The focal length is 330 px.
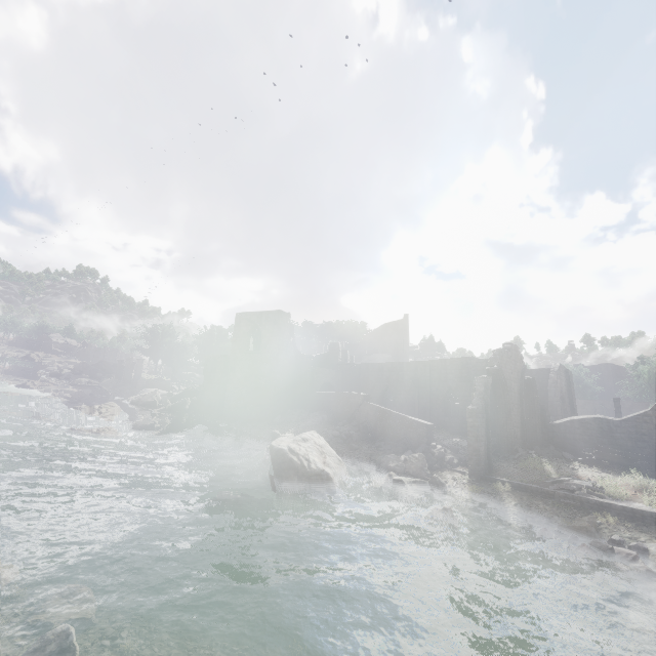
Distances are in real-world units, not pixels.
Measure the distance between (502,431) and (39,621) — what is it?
22688mm

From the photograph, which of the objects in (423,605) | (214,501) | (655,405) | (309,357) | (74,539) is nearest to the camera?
(423,605)

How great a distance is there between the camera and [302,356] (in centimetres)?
3581

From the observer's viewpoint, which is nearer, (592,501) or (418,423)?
(592,501)

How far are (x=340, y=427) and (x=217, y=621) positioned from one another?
62.0 feet

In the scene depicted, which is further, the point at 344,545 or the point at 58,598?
the point at 344,545

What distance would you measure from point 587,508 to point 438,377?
1888cm

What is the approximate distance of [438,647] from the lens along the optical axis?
8336mm

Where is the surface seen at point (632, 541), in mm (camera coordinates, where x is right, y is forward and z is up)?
(11084, 11922, -7768)

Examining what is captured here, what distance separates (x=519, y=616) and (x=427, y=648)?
3.29 metres

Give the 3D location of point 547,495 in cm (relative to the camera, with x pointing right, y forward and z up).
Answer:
(1037, 1547, -790)

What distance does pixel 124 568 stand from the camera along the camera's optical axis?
10.1 metres

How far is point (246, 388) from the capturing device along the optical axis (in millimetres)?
33531

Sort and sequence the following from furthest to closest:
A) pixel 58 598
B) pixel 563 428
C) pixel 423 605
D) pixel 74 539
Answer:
pixel 563 428
pixel 74 539
pixel 423 605
pixel 58 598

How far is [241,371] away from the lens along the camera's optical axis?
3428cm

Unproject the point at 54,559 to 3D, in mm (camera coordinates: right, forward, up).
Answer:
(-8270, 9930, -6997)

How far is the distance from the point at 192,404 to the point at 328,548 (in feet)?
100

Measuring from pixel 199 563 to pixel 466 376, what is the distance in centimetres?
2653

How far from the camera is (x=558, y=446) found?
24.8 m

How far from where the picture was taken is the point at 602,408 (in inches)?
1807

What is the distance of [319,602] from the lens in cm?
977

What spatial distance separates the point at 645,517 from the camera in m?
12.9
